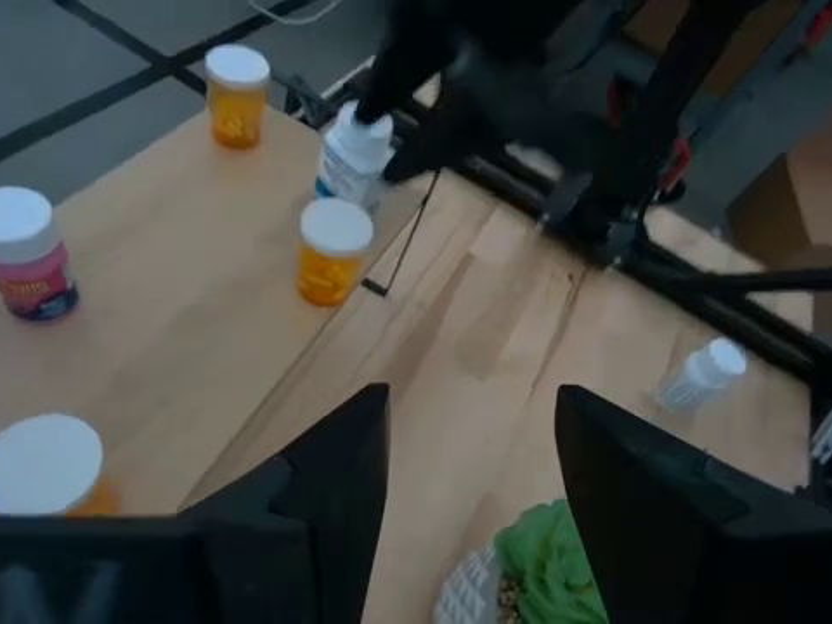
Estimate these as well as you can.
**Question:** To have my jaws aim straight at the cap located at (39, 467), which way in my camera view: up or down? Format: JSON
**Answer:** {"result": "down"}

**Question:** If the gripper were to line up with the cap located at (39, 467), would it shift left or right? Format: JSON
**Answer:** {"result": "left"}

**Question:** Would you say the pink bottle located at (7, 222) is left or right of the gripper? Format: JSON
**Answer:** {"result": "left"}

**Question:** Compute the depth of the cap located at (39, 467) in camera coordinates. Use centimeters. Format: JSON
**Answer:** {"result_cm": 22.9}

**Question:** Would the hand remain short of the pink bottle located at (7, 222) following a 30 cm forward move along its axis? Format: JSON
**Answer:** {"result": false}

